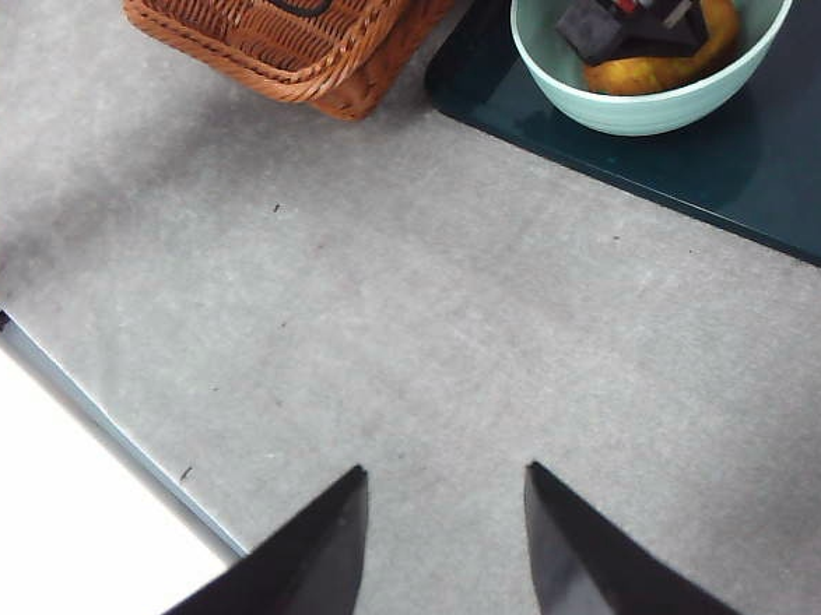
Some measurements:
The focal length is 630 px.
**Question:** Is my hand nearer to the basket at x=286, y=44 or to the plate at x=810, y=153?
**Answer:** plate

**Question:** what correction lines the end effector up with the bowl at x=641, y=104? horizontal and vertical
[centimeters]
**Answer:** right: 8.1, then up: 6.6

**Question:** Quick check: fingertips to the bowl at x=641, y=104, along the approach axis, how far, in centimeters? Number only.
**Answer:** 17.3

